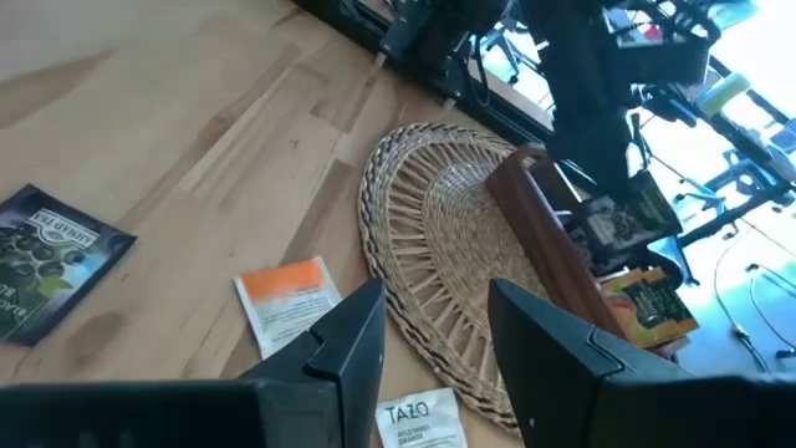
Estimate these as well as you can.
The lateral correction needed for the dark tea sachet seen at [618, 224] is to the right.
The forward distance from the fingertips along the gripper's pointing direction to the dark tea sachet seen at [618, 224] is 27.1 cm.
